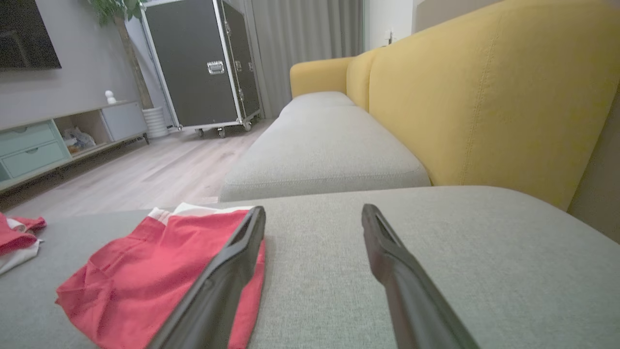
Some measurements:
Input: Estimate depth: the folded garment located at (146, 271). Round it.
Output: About 22 centimetres.
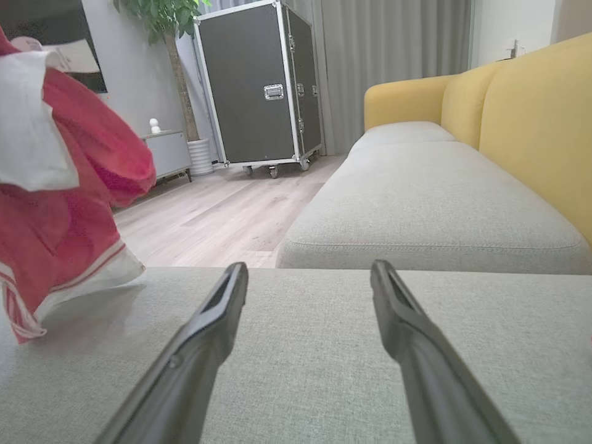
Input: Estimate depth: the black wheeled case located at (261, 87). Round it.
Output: About 250 centimetres.
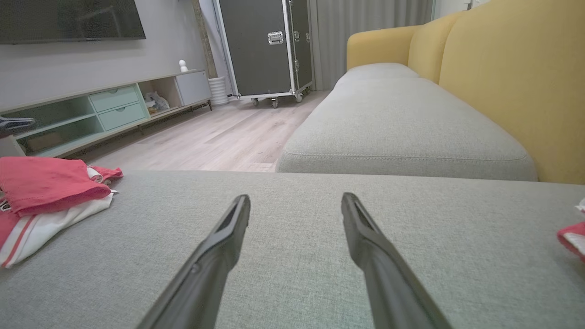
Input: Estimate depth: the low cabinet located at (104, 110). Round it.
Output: About 178 centimetres.
